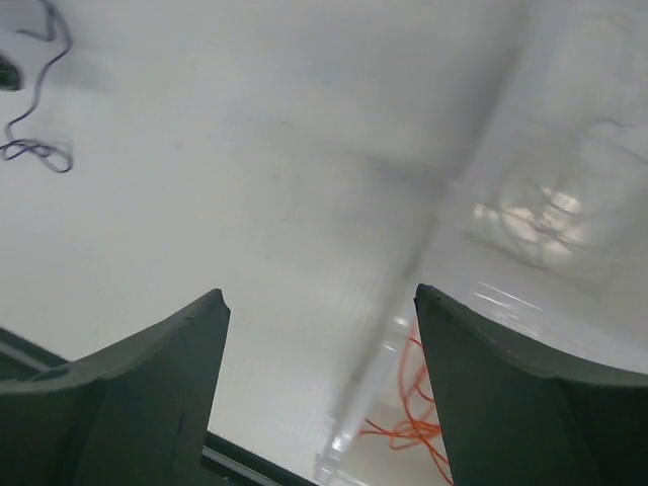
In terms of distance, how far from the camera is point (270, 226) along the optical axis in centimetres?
28.4

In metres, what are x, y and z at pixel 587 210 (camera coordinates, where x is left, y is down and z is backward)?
(-0.153, -0.022, -0.228)

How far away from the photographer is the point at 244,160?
0.908 feet

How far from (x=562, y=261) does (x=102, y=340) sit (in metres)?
0.367

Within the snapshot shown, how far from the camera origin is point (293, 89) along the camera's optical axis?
0.257m

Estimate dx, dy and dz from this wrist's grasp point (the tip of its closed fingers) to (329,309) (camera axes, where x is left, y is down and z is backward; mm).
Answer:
(-4, 27, -138)

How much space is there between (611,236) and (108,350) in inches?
10.18

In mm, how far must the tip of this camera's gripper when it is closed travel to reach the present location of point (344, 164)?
134

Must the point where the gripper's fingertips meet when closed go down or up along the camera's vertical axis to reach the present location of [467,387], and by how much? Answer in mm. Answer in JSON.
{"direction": "down", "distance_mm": 18}

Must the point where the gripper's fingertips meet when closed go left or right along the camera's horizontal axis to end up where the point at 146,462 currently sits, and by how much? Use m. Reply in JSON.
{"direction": "left", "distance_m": 0.036}

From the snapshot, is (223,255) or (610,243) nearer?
(610,243)

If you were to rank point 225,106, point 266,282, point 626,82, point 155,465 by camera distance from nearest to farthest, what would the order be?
1. point 155,465
2. point 626,82
3. point 225,106
4. point 266,282

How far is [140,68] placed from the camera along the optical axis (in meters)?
0.280

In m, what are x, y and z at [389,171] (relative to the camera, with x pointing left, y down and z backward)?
(-0.041, -0.050, -0.255)

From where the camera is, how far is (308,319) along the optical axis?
29.4 centimetres

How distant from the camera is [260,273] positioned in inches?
11.61

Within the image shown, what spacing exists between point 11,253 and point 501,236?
40.6cm

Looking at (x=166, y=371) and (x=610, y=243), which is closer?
(x=166, y=371)

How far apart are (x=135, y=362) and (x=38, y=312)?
1.183 feet

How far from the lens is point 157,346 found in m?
0.090

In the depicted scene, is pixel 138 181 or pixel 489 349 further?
pixel 138 181

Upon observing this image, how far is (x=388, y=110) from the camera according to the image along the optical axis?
24.7 cm

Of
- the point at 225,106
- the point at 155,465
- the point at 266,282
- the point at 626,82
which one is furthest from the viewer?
the point at 266,282

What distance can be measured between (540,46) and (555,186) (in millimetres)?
79

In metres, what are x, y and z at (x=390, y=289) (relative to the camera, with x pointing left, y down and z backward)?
(-0.045, 0.028, -0.273)

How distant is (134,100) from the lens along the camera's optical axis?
0.287 m

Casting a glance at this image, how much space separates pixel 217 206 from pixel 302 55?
11.9cm
